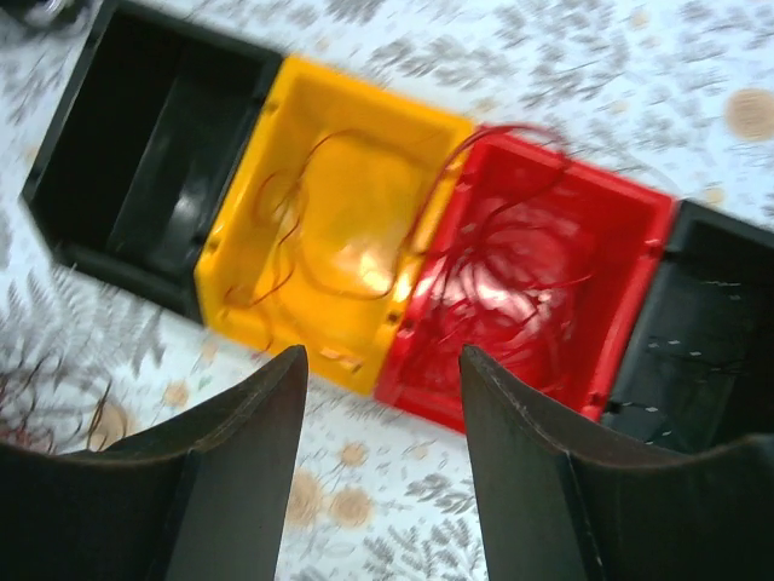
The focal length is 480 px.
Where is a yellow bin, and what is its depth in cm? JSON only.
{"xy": [305, 265], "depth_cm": 34.6}
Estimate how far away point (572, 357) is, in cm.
30.3
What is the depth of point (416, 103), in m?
0.27
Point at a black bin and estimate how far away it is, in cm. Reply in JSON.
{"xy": [154, 121], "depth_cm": 35.8}
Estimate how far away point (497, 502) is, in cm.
9.9
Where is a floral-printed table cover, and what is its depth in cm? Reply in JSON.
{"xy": [657, 87], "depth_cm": 34.4}
